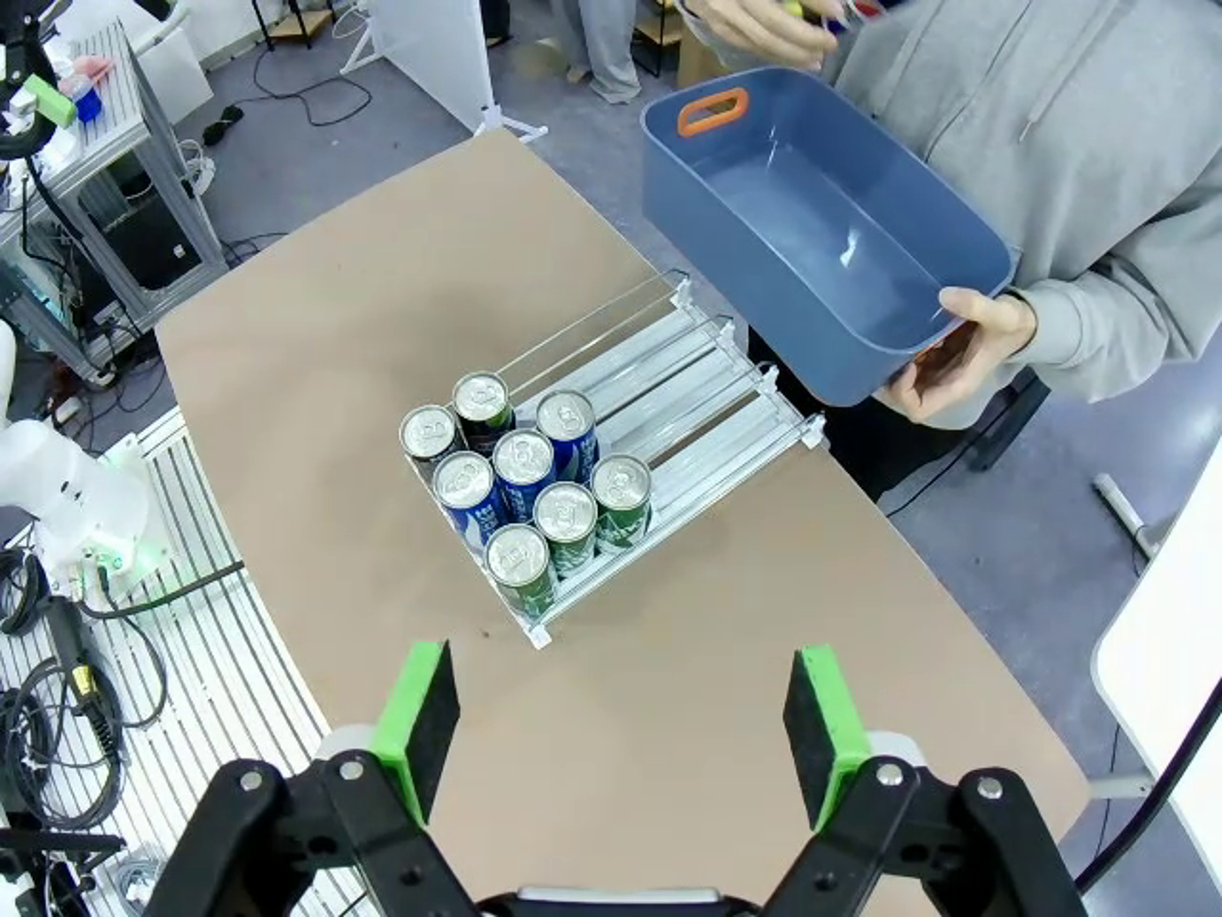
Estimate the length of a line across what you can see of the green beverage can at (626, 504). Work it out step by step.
True span: about 4.2 cm
Endpoints: (598, 504), (650, 504)
Apparent span = 650 - 598 = 52 px
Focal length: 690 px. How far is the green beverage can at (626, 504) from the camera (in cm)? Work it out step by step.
Depth = focal length * true span / apparent span = 690 * 4.2 / 52 = 55.7 cm
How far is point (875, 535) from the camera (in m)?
0.696
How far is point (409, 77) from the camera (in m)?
2.217
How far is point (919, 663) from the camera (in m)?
0.643
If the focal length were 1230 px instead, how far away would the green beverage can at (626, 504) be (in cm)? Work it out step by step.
Depth = focal length * true span / apparent span = 1230 * 4.2 / 52 = 99.3 cm
